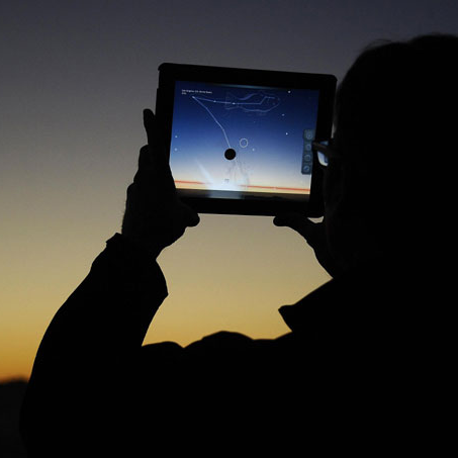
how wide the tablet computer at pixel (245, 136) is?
242 mm.
